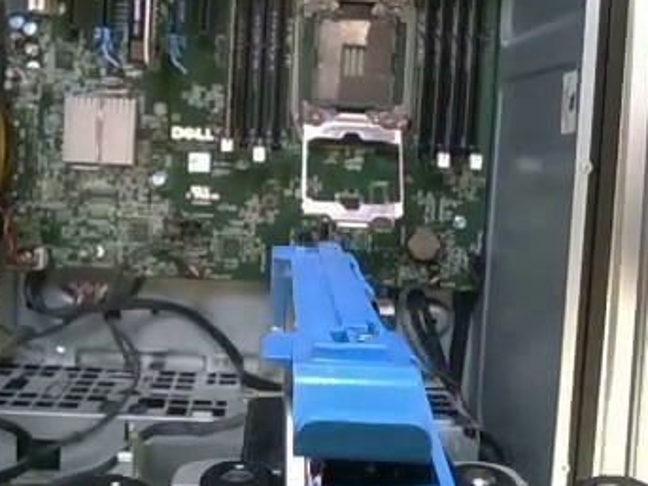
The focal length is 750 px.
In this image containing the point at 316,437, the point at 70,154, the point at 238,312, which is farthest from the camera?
the point at 238,312

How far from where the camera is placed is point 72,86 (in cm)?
46.4

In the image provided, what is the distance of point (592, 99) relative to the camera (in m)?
0.34

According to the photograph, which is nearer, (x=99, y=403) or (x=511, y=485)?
(x=511, y=485)

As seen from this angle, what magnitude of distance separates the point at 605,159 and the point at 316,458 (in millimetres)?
278

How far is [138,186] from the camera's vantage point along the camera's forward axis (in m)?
0.48

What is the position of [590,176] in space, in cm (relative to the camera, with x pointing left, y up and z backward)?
(-12.1, 3.1, -34.8)

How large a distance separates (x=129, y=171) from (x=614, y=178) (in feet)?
0.94

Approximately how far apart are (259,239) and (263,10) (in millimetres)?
147

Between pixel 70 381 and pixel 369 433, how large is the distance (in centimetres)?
39.9

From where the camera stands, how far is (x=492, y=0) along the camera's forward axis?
0.48 m

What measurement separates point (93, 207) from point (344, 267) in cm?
30.6

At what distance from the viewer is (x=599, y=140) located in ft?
1.14

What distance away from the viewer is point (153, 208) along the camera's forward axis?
1.575ft

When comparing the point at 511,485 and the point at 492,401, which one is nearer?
the point at 511,485

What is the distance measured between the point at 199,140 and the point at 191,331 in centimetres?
12.9

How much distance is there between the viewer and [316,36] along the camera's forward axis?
18.64 inches

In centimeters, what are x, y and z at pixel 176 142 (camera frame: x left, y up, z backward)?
(9.5, 6.5, -47.6)

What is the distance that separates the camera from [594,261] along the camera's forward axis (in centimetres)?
35.2

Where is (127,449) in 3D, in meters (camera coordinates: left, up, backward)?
(0.103, -0.108, -0.392)

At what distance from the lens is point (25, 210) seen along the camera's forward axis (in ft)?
1.54

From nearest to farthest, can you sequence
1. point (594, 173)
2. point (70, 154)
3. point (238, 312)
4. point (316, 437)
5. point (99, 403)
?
point (316, 437) → point (594, 173) → point (99, 403) → point (70, 154) → point (238, 312)

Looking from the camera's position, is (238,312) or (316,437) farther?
(238,312)
